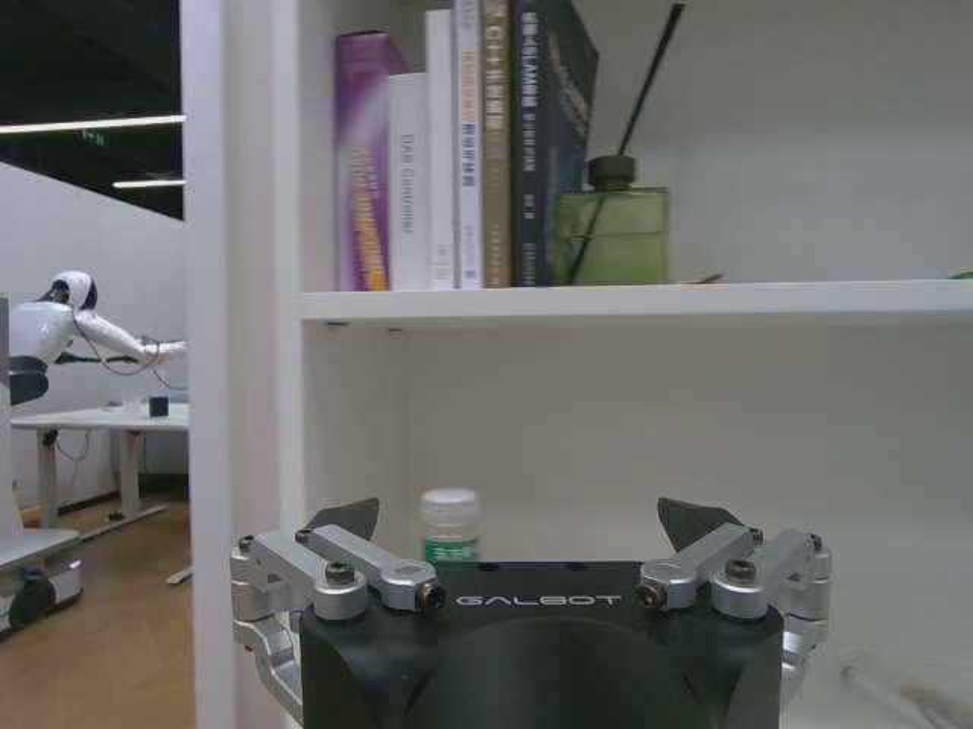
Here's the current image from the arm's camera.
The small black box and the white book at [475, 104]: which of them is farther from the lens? small black box
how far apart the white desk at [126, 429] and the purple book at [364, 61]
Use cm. 286.0
